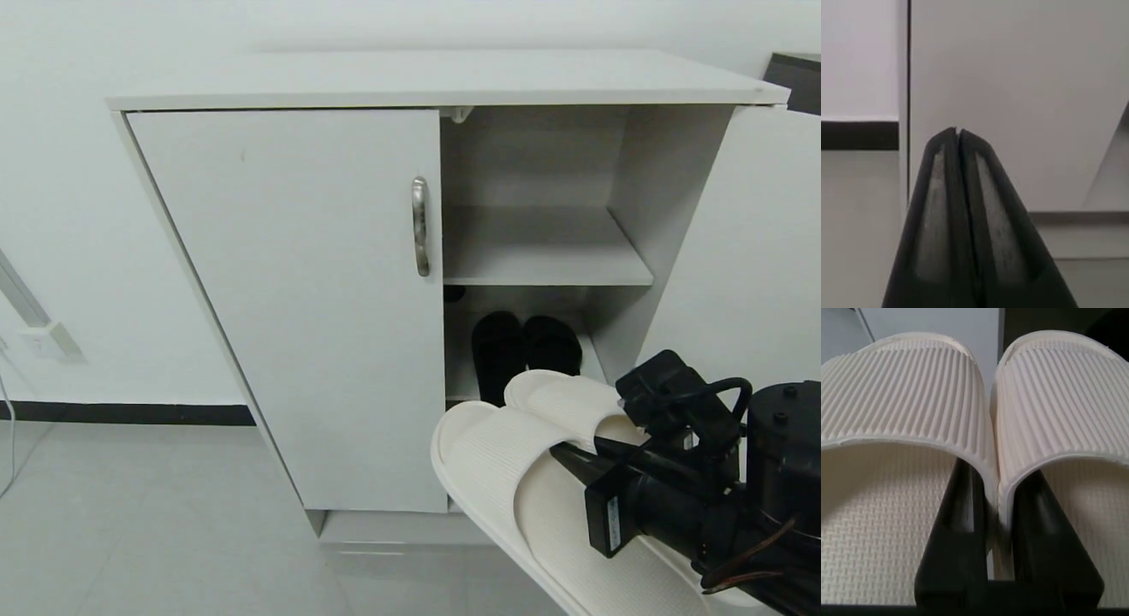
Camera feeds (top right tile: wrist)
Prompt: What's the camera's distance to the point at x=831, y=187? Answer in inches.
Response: 36.1in

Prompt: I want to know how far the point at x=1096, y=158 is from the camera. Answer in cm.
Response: 66.6cm

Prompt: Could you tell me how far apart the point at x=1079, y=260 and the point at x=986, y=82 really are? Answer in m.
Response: 0.474m

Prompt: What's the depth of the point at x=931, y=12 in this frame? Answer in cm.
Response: 47.3cm

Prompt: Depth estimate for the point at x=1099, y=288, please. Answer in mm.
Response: 846mm

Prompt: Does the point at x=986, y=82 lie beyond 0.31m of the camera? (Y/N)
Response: Y

